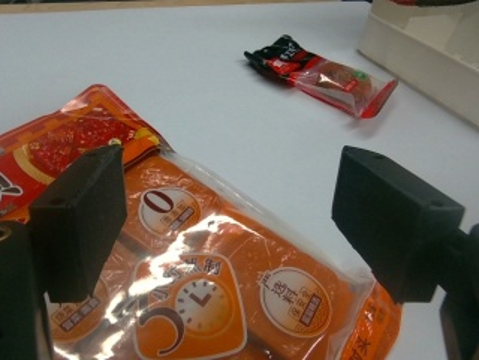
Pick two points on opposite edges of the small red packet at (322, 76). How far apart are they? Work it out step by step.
Real size: about 14.9 cm
Edge pixels: (257, 49), (383, 101)
Size in pixels = sqrt((383 - 257)^2 + (101 - 49)^2) = 136 px
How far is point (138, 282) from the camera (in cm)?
15.1
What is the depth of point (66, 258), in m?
0.073
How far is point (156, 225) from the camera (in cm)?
17.5
